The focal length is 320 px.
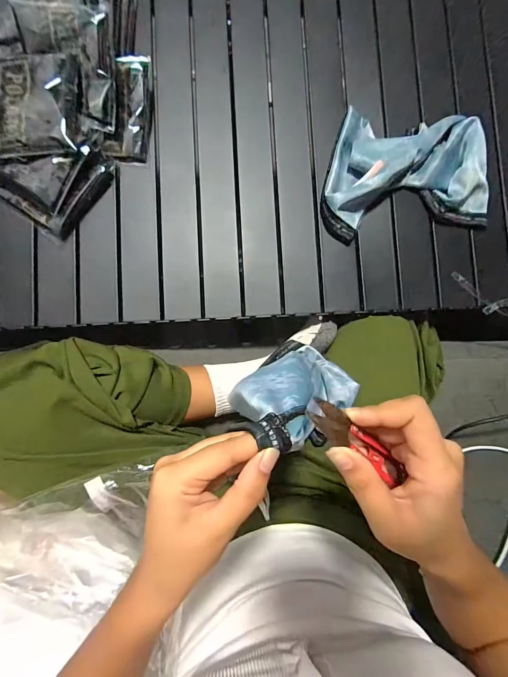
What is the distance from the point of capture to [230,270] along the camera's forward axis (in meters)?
0.46

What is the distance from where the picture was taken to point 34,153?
41.0 cm

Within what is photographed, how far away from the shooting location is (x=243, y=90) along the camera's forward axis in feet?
1.61

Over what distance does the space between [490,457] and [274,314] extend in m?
0.41

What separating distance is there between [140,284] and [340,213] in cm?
30.4

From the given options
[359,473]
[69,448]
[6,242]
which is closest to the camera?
[359,473]

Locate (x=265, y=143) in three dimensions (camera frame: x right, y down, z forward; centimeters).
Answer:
(1.8, -29.7, 48.5)

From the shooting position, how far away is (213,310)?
46.2cm

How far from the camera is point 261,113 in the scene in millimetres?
490

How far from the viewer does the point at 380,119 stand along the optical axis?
49.4 cm

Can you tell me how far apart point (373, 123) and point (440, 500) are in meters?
0.53

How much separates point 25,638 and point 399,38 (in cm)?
95.1

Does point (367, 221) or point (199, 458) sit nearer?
point (199, 458)

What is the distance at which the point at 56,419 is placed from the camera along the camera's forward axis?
1.170ft

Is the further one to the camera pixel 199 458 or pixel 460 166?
pixel 460 166

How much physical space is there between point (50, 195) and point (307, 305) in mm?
377

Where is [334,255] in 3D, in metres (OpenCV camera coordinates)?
(0.119, -0.124, 0.477)

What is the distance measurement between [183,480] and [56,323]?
0.38 metres

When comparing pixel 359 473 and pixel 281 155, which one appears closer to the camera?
pixel 359 473

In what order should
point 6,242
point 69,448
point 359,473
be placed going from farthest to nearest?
point 6,242, point 69,448, point 359,473

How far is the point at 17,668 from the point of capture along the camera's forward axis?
1.084 feet

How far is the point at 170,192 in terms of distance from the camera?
1.555 feet

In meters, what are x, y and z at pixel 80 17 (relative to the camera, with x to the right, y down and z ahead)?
(-0.220, -0.408, 0.407)
